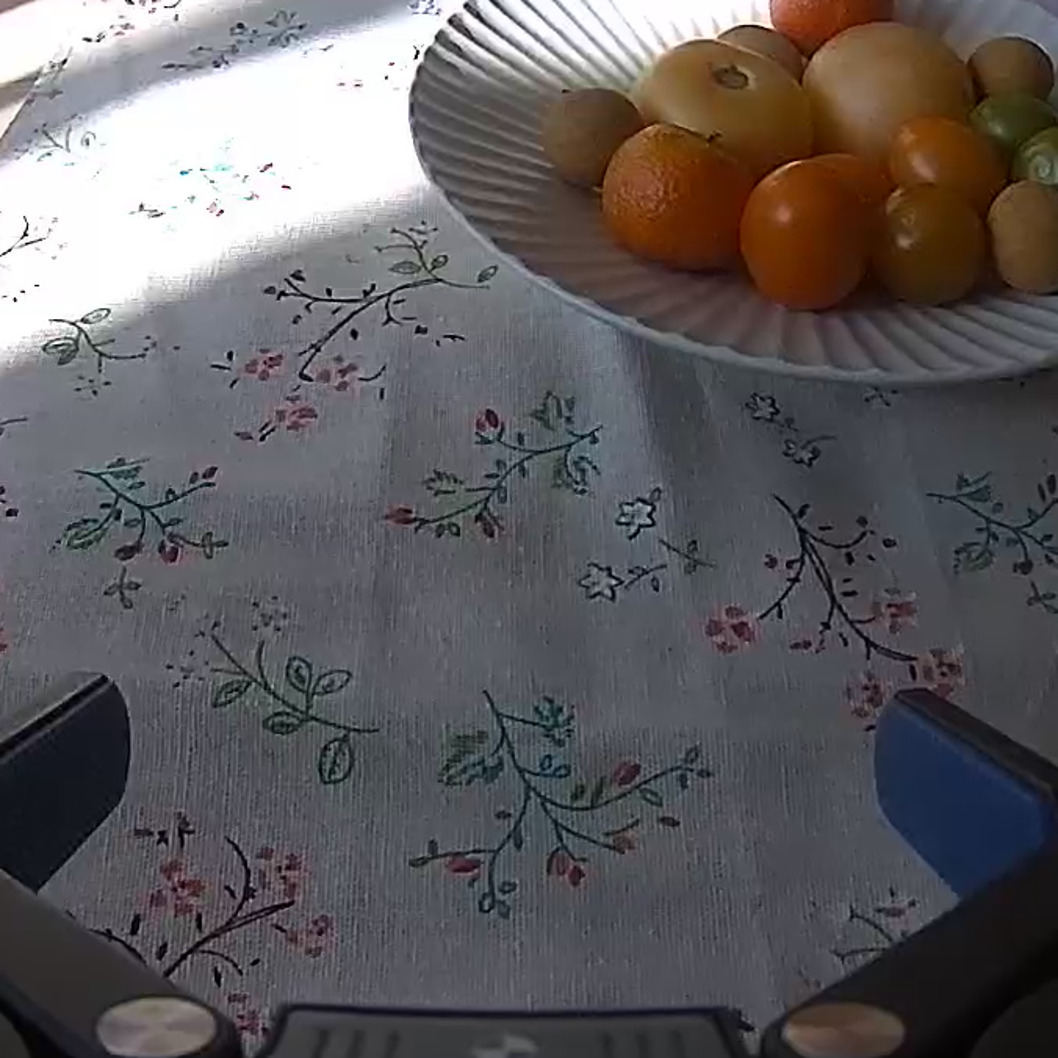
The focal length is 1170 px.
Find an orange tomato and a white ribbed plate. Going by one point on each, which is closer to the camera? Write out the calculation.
Orange tomato: pixel (803, 230), depth ≈ 24.4 cm
White ribbed plate: pixel (586, 13), depth ≈ 33.5 cm
Compare the depths: 24.4 < 33.5
Answer: orange tomato
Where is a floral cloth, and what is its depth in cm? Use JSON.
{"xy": [507, 634], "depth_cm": 23.0}
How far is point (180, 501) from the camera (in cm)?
25.3
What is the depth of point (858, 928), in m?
0.189
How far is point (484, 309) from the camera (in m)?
0.289
